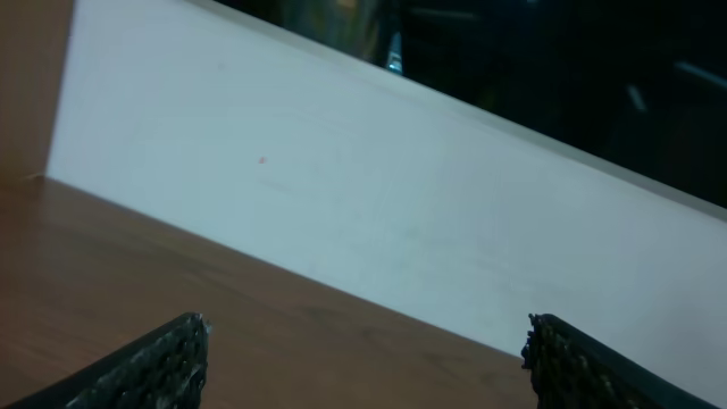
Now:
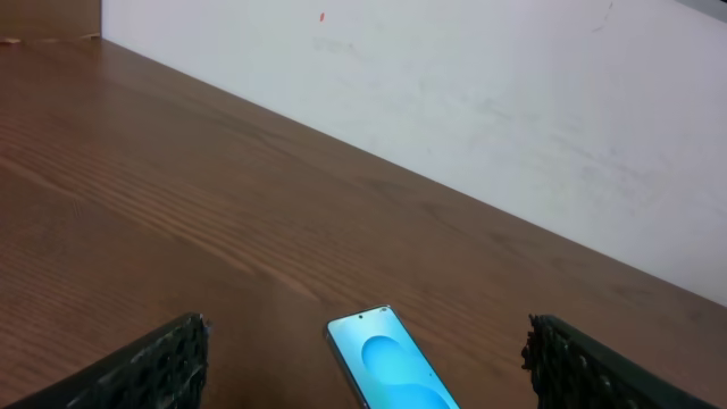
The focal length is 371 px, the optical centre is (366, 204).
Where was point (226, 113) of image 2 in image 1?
[167, 248]
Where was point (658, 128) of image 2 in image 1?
[555, 248]
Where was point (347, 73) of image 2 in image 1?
[285, 207]
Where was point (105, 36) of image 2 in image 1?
[49, 175]
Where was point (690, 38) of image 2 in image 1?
[561, 179]
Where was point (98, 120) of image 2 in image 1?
[30, 270]
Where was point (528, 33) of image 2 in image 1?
[439, 175]
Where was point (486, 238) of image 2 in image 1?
[420, 359]
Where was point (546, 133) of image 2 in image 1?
[465, 255]
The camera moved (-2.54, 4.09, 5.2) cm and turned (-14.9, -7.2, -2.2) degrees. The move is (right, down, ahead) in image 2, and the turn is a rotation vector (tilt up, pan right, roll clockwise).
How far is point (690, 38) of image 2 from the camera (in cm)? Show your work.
Same point in image 1: (561, 179)
Lens distortion: small
With the camera's turn undone = (561, 179) rotated by (14.9, 7.2, 2.2) degrees = (641, 81)
Parallax in x = 641 - 690 = -49 px
Pixels from centre = 641 - 366 = 275 px
Depth = (focal length · move right - pixels from centre · move ahead) / parallax = (371 · (-2.54) - 275 · 5.2) / (-49) = (-942.34 - 1430) / (-49) = -2372.34 / (-49) = 48.4 cm
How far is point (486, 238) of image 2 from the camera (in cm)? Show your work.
Same point in image 1: (420, 359)
Lens distortion: small
With the camera's turn undone = (420, 359) rotated by (14.9, 7.2, 2.2) degrees = (459, 260)
Parallax in x = 459 - 486 = -27 px
Pixels from centre = 459 - 366 = 93 px
Depth = (focal length · move right - pixels from centre · move ahead) / parallax = (371 · (-2.54) - 93 · 5.2) / (-27) = (-942.34 - 483.6) / (-27) = -1425.94 / (-27) = 52.8 cm
